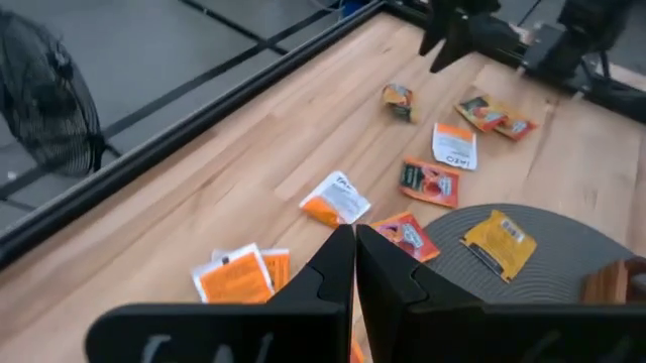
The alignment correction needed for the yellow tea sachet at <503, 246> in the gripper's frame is 19.5 cm to the right and 14.1 cm down.
